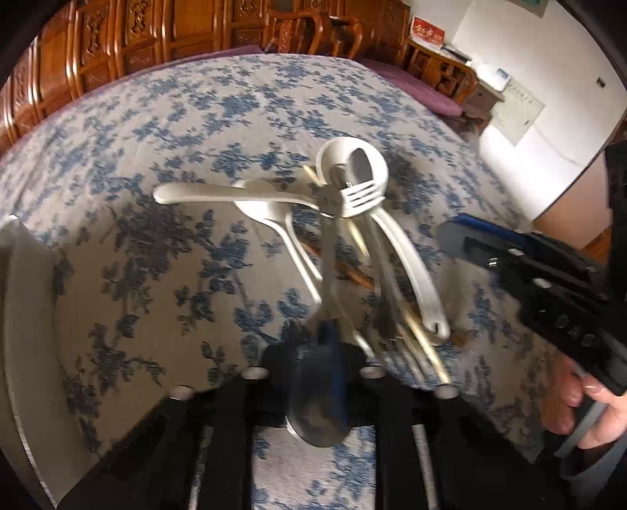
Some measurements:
Estimate the camera's range to the metal spoon at (328, 251). In millimetres, please. No need to be exact.
153 mm
Estimate how far the spot at pixel (202, 349) lies from the metal spoon at (328, 251) in the physical scene. In millimetres, please. No need to be exact.
96 mm
From this vantage point, how far off is the spot at pixel (202, 349) in millimetres? No need to be exact.
114 mm
In terms of depth, which comes first from the camera: the spot at pixel (227, 222) or the spot at pixel (464, 139)?
the spot at pixel (227, 222)
